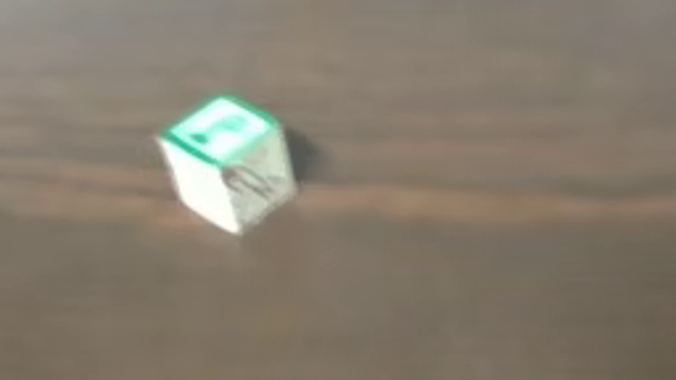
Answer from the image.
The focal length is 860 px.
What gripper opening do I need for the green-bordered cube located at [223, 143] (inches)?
Close to 1.8 in.

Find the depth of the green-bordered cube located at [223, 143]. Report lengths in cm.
The green-bordered cube located at [223, 143] sits about 27.9 cm away.

